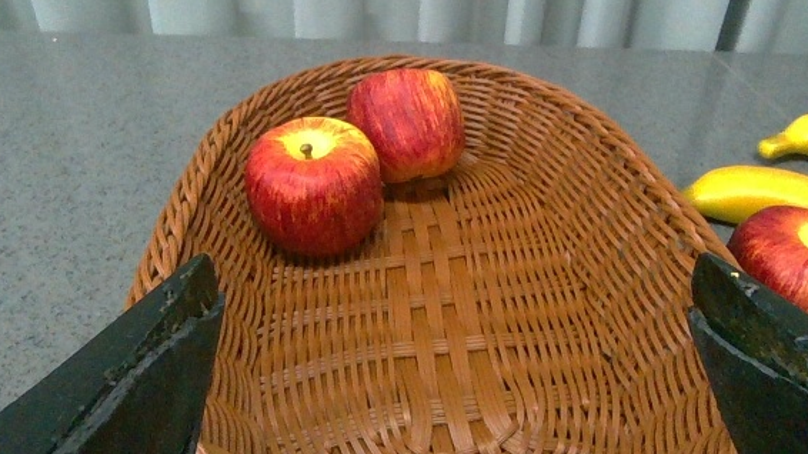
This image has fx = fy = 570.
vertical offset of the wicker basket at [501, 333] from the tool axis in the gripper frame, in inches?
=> Down: 5.7 inches
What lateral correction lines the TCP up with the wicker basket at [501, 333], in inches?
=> Right: 1.7 inches
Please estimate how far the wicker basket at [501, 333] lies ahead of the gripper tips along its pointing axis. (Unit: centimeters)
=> 11.1 centimeters
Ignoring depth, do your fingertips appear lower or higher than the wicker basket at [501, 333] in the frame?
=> Higher
